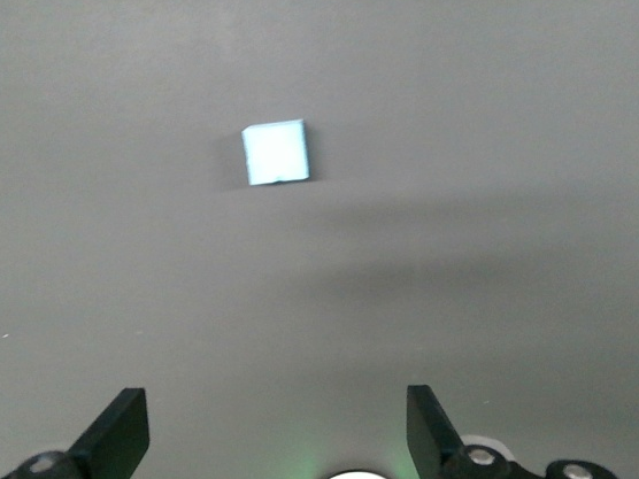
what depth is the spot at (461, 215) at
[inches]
22.2

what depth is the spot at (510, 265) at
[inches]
23.0

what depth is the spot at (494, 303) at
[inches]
23.6

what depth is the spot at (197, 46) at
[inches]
19.6

